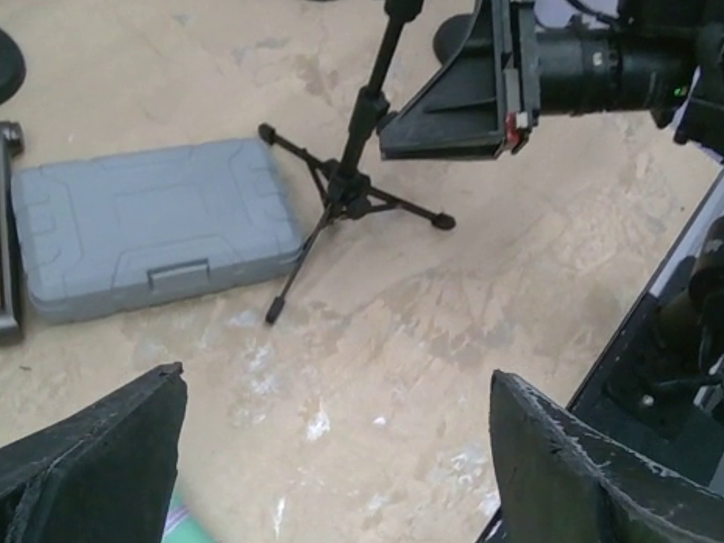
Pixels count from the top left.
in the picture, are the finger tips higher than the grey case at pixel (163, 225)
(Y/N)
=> N
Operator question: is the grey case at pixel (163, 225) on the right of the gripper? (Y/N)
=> N
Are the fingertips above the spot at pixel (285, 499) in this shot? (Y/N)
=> Y
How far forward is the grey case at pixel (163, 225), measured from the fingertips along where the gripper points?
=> 27.6 centimetres
